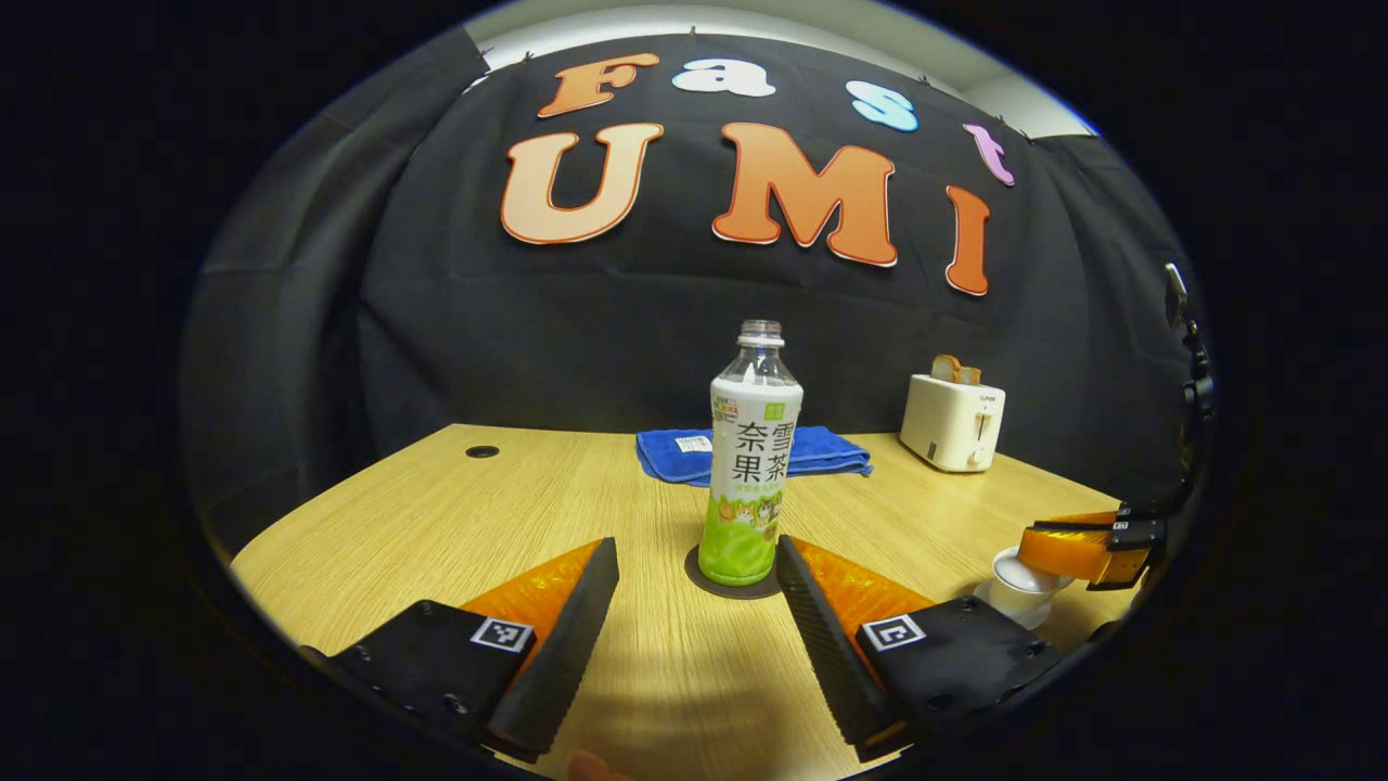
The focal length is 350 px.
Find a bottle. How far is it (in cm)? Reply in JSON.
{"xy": [754, 392], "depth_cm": 20.5}
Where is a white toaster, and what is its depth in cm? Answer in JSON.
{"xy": [951, 421], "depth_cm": 46.3}
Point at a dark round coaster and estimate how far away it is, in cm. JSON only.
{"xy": [768, 587], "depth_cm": 23.1}
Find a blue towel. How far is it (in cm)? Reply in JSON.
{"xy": [821, 451], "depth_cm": 49.4}
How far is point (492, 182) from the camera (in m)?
0.48
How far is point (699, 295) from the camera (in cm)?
57.4
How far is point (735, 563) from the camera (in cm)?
22.9
